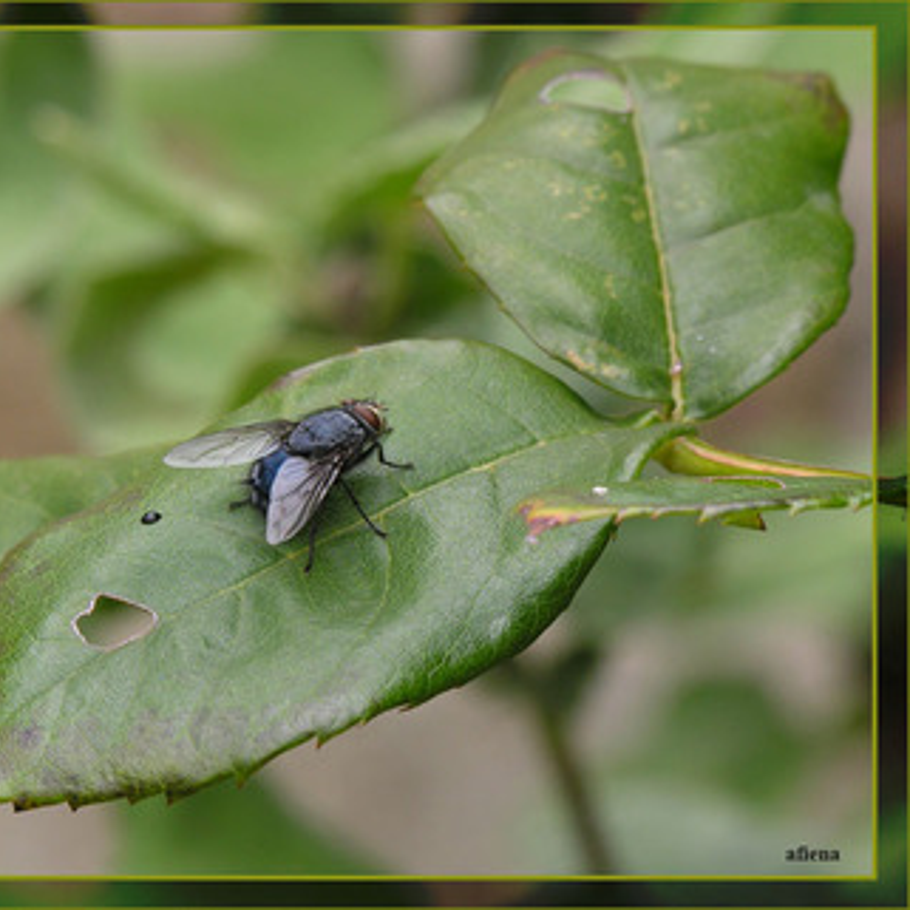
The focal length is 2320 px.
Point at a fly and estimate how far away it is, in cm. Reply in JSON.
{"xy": [296, 463], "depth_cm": 14.0}
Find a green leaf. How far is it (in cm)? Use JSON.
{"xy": [262, 599], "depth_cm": 12.6}
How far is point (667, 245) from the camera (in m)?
0.146
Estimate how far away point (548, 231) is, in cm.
14.4
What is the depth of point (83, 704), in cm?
12.2
